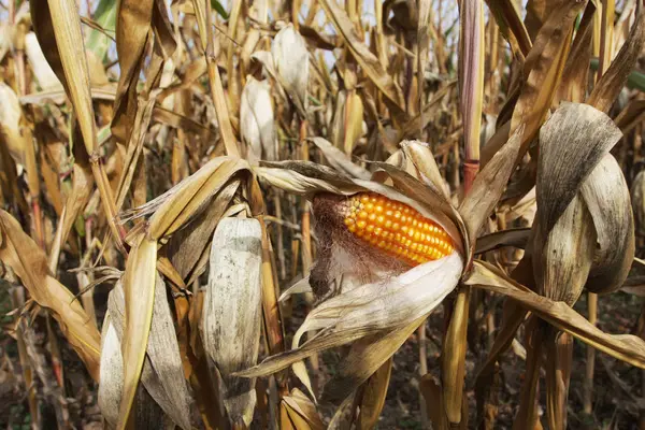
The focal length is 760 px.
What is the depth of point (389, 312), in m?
0.801
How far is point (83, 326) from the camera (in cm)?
99.1
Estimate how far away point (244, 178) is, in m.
0.866
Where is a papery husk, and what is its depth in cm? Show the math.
Position in the image: (372, 314)
Edges: (247, 376), (462, 267)
Apparent size = sqrt((462 - 247)^2 + (376 - 267)^2) = 241 px
True size: about 25.6 cm
Depth = focal length * true size / apparent size = 760 * 25.6 / 241 = 80.7 cm
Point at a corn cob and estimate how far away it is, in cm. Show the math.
Position in the image: (396, 229)
Edges: (345, 206), (449, 253)
Apparent size = sqrt((449 - 345)^2 + (253 - 206)^2) = 114 px
True size: about 12.4 cm
Depth = focal length * true size / apparent size = 760 * 12.4 / 114 = 82.7 cm
